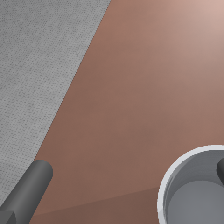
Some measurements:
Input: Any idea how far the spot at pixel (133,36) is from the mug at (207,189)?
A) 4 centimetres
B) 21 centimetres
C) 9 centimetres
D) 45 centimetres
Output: B)
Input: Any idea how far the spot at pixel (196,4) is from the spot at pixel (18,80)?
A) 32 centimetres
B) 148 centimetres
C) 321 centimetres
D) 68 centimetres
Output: B)
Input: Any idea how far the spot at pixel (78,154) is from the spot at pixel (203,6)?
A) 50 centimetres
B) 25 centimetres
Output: B)
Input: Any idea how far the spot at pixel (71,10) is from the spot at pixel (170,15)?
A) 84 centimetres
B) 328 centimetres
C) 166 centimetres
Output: C)
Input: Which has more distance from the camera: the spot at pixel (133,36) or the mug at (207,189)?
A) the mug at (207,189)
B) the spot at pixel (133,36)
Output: B)
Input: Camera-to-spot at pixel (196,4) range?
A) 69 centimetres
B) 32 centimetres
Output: B)
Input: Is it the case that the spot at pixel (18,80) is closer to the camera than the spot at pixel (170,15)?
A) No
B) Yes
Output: A)
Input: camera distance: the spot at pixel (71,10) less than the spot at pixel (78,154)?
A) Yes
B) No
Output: B)
